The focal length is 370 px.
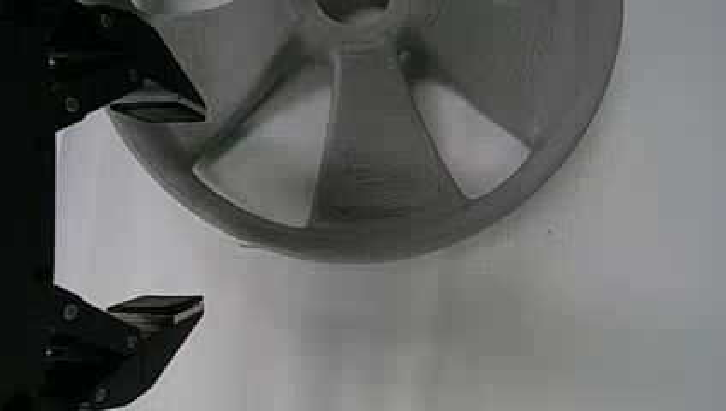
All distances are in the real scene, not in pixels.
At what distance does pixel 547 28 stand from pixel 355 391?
244 millimetres

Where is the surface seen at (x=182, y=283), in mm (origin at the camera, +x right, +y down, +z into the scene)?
(-116, 47, 234)

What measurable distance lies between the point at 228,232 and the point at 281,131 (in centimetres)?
7.7

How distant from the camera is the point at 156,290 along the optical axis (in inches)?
9.21

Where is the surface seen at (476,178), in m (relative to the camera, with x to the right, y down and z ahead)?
(0.071, -0.019, 0.233)

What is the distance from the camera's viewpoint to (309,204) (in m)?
0.23

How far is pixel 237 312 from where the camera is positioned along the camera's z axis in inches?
9.17

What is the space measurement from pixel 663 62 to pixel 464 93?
0.457 ft

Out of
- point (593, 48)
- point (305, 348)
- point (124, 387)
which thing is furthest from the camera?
point (305, 348)

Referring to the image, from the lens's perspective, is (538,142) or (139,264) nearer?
(538,142)

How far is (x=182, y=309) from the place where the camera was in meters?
0.13

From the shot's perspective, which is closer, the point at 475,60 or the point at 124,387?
the point at 124,387

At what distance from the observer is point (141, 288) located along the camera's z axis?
0.23 m

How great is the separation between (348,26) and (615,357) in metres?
0.26

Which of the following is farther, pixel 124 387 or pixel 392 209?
pixel 392 209

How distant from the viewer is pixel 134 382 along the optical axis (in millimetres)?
105

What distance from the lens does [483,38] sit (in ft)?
0.69

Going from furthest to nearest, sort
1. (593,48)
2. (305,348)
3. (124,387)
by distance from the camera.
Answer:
(305,348) → (593,48) → (124,387)

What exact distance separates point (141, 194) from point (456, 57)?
215 millimetres

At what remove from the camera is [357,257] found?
0.19m

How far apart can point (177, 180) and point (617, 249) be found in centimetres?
26.7

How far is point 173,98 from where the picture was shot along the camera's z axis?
12.8 centimetres

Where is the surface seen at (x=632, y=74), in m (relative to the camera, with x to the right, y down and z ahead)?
(0.178, -0.090, 0.244)
